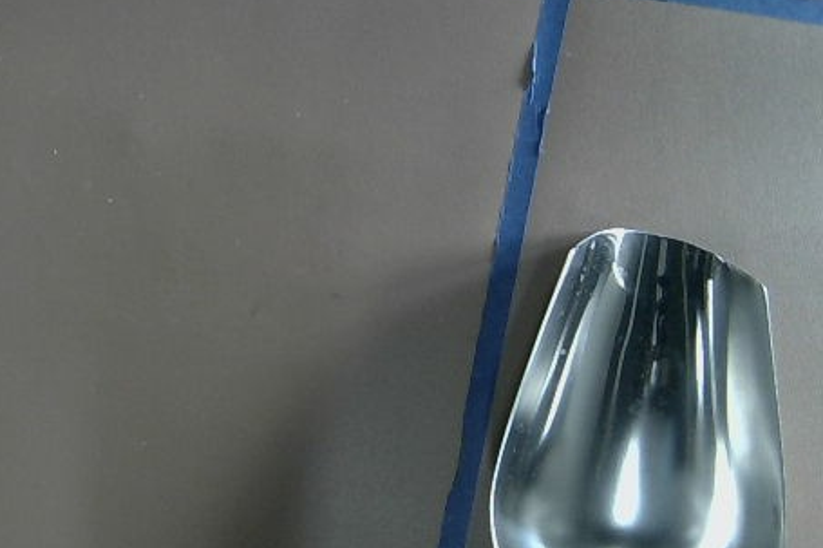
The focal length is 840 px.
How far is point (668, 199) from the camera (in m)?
0.314
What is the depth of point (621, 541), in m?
0.294
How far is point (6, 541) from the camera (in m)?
0.337
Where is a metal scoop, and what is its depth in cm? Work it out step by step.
Location: (637, 496)
Endpoints: (501, 449), (780, 449)
Apparent size = 780 − 501 = 279 px
True size ≈ 9.5 cm
Depth = focal length × true size / apparent size = 840 × 9.5 / 279 = 28.6 cm
